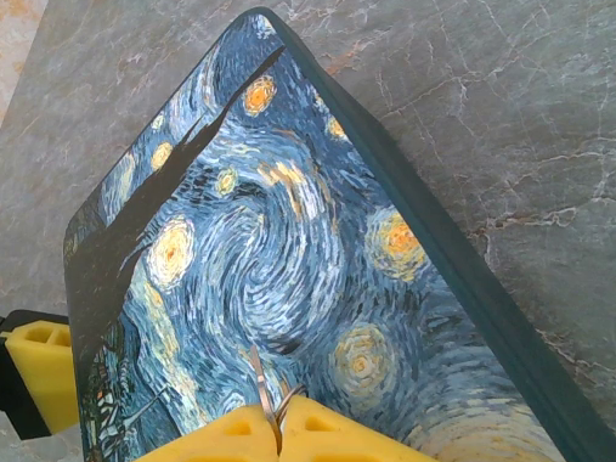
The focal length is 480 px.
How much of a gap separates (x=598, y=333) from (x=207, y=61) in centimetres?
14.7

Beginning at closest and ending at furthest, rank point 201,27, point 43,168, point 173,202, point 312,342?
point 312,342
point 173,202
point 201,27
point 43,168

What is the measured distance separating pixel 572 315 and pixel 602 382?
0.78 inches

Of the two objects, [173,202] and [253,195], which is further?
[173,202]

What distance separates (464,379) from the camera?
0.085 m

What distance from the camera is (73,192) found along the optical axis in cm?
37.8

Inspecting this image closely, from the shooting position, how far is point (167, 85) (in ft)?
1.096

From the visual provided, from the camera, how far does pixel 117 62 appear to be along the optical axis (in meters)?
0.399

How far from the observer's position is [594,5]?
0.169 metres

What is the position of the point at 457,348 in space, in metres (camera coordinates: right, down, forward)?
(0.027, 0.021, 0.087)

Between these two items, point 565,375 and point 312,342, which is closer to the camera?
point 312,342

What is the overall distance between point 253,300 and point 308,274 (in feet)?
0.057

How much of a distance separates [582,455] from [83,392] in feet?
0.468

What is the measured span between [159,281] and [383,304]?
3.02 inches

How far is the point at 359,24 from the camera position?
23.5 cm

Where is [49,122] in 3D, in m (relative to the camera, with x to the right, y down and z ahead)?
(-0.258, -0.108, 0.461)

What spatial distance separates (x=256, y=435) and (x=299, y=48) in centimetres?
10.4

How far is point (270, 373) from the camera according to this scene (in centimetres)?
10.9

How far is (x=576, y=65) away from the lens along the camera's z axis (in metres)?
0.166

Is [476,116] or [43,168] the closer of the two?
[476,116]

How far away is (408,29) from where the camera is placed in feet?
0.706

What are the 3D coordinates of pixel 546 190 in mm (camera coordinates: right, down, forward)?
(78, -13, 159)

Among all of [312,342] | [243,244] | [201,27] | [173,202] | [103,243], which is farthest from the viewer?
[201,27]
